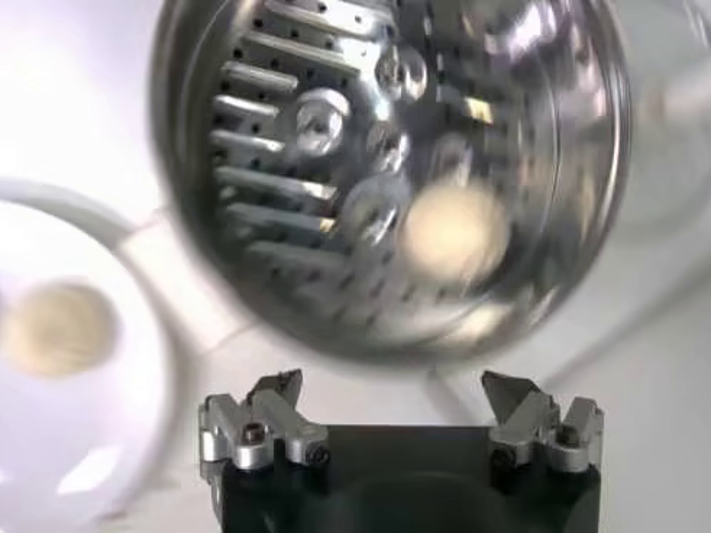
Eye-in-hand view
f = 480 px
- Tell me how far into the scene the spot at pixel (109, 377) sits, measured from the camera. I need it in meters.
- 0.445 meters from the camera.
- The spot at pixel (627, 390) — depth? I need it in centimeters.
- Around 58.4 centimeters.
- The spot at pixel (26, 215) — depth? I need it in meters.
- Its depth is about 0.407 meters.
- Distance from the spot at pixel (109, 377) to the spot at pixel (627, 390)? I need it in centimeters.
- Just about 59.2 centimeters.
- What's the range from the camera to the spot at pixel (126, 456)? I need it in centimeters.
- The camera is 44.5 centimeters from the spot at pixel (126, 456).
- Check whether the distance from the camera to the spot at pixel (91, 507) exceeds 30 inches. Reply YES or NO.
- NO
